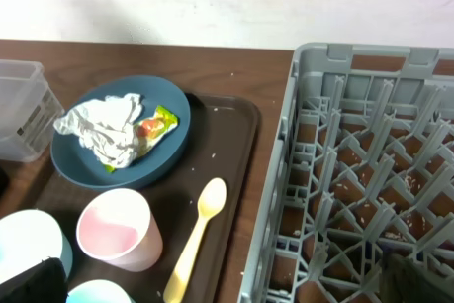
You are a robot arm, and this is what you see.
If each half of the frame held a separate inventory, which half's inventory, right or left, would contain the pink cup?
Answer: Left
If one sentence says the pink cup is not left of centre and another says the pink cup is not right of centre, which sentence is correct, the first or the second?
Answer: The second
